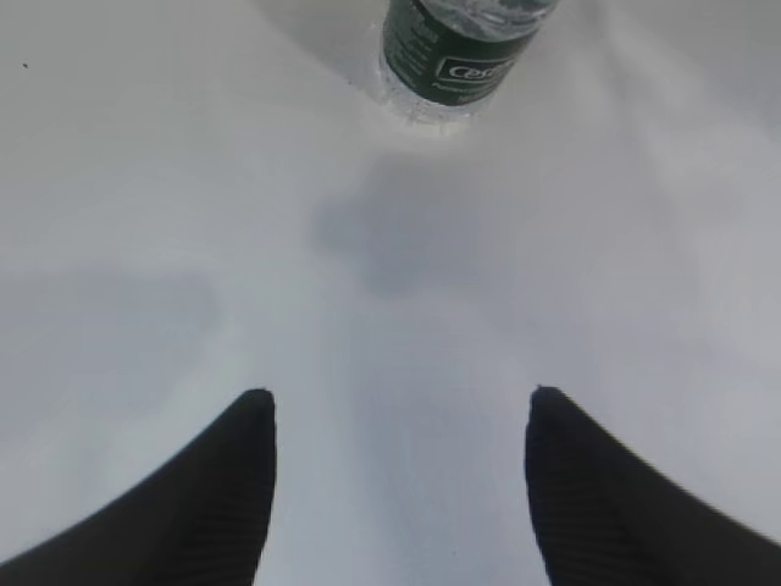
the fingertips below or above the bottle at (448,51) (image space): below
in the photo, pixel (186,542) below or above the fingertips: below
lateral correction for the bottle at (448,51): right
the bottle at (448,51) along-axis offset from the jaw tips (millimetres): 108
